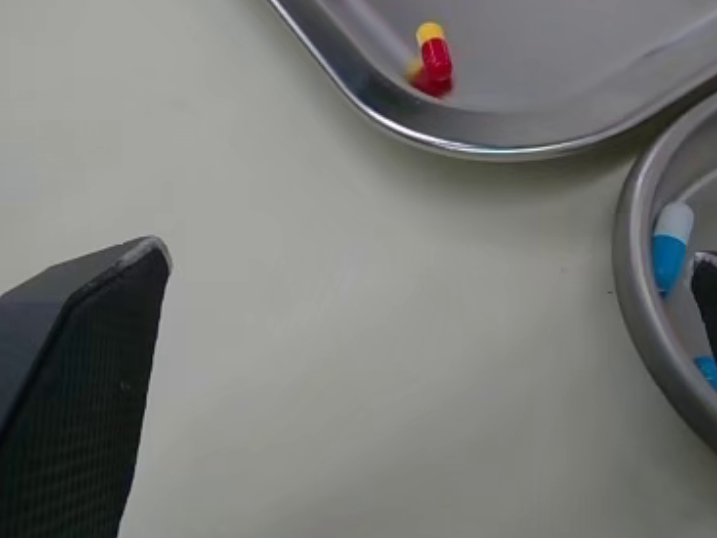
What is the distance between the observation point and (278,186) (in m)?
0.20

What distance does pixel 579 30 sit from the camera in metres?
0.20

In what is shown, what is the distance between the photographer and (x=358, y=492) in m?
0.15

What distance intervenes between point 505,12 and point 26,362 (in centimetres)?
18.2

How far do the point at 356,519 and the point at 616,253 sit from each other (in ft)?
0.24

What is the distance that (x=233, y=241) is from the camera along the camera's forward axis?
0.19m

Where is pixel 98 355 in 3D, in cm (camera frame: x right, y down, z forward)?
(-2.6, 0.8, 7.7)

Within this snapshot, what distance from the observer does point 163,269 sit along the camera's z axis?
10.0 cm

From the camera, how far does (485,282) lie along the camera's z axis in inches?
6.80

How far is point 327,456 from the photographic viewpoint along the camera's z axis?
16.0 centimetres

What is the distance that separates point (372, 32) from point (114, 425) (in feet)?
0.53

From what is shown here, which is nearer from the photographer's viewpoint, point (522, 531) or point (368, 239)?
point (522, 531)

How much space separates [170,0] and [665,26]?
0.15m

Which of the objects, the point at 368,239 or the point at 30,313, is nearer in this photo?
the point at 30,313

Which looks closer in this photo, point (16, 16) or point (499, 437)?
point (499, 437)

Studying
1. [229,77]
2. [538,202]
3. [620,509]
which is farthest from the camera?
[229,77]

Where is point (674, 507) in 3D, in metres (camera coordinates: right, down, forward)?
(0.059, 0.044, 0.142)

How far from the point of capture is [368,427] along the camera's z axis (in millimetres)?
161

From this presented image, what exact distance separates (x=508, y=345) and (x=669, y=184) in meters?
0.05

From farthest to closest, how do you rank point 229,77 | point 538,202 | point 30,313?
point 229,77, point 538,202, point 30,313

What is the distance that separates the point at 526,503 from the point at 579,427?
0.02 meters

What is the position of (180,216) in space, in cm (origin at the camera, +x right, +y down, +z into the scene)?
(-4.6, -1.4, 19.7)

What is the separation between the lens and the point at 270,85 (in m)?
0.21
